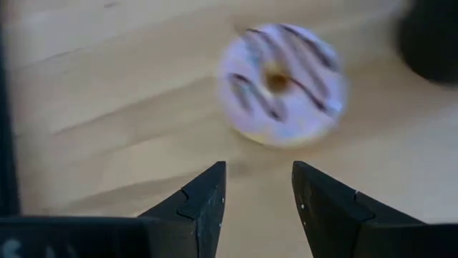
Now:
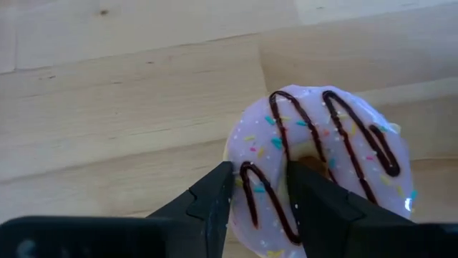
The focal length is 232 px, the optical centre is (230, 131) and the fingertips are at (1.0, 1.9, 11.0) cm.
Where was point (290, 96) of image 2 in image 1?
[258, 30]
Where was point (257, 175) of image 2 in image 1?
[245, 81]
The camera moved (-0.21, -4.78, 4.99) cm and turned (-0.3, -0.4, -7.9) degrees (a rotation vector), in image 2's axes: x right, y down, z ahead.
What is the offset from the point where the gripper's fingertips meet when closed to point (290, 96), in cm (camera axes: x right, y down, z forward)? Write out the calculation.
Same point in image 1: (258, 30)
Lens distortion: small
Corrected for the turn = (258, 30) rotated by (0.3, 0.4, 7.9) degrees = (273, 33)
Disparity in y = 33 − 96 = -63 px
Pixels from centre = 33 − 131 = -98 px
Depth = (focal length × move down − pixels from centre × move ahead) ÷ disparity = (232 × (-4.78) − (-98) × 4.99) ÷ (-63) = (-1108.96 − (-489.02)) ÷ (-63) = -619.94 ÷ (-63) = 9.8 cm
Right of the camera = (x − centre x) × depth ÷ focal length = (290 − 230) × 9.8 ÷ 232 = 2.5 cm
Down from the camera = (y − centre y) × depth ÷ focal length = (96 − 131) × 9.8 ÷ 232 = -1.5 cm
Offset = (right, down, depth) − fingertips = (2.5, -1.5, 9.8) − (1.0, 1.9, 11.0) = (1.5, -3.4, -1.2) cm
Would closing now pinch that exact spot? no
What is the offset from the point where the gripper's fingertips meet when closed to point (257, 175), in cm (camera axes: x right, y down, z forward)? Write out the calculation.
Same point in image 1: (245, 81)
Lens distortion: small
Corrected for the turn = (245, 81) rotated by (0.3, 0.4, 7.9) degrees = (253, 82)
Disparity in y = 82 − 175 = -93 px
Pixels from centre = 82 − 131 = -49 px
Depth = (focal length × move down − pixels from centre × move ahead) ÷ disparity = (232 × (-4.78) − (-49) × 4.99) ÷ (-93) = (-1108.96 − (-244.51)) ÷ (-93) = -864.45 ÷ (-93) = 9.3 cm
Right of the camera = (x − centre x) × depth ÷ focal length = (257 − 230) × 9.3 ÷ 232 = 1.1 cm
Down from the camera = (y − centre y) × depth ÷ focal length = (175 − 131) × 9.3 ÷ 232 = 1.8 cm
Offset = (right, down, depth) − fingertips = (1.1, 1.8, 9.3) − (1.0, 1.9, 11.0) = (0.1, -0.1, -1.7) cm
Would closing now pinch that exact spot? yes
